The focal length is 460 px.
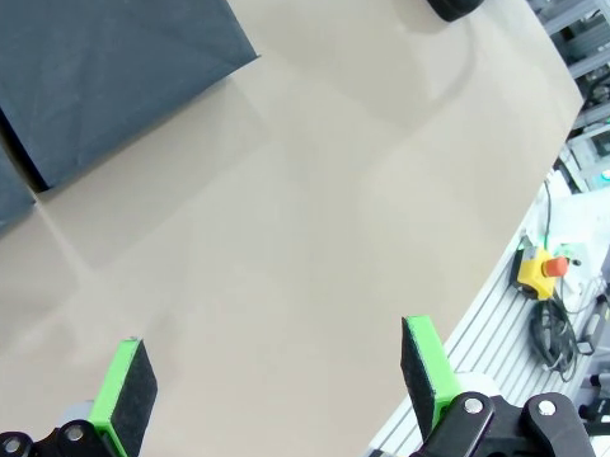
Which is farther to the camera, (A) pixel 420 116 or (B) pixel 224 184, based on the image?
(A) pixel 420 116

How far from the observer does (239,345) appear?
1.308 ft

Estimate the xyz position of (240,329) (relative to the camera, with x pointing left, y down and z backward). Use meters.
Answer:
(0.056, 0.090, -0.402)

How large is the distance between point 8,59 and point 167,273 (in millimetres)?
216

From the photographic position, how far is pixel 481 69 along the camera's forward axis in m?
0.67

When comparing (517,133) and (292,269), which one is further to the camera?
(517,133)

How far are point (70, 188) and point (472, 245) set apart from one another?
473 millimetres

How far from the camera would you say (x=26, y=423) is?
11.63 inches

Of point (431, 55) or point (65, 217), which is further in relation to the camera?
point (431, 55)

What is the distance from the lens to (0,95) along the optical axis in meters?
0.26

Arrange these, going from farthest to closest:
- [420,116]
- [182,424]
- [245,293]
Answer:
[420,116] → [245,293] → [182,424]

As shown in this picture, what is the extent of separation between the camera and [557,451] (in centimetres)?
7.8

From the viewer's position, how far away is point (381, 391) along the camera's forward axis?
466 millimetres

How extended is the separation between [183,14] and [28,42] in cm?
13.2

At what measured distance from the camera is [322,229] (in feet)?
1.52

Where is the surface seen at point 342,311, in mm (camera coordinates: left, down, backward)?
(-38, 84, -458)

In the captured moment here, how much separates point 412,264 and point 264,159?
20.7 cm

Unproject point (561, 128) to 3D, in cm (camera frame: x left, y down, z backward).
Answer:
(-49.1, -18.3, -77.3)

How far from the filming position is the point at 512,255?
831mm

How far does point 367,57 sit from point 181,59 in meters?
0.28

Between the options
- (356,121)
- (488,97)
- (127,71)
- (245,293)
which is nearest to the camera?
(127,71)

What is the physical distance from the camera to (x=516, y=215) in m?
0.64

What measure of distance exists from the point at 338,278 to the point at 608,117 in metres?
2.62
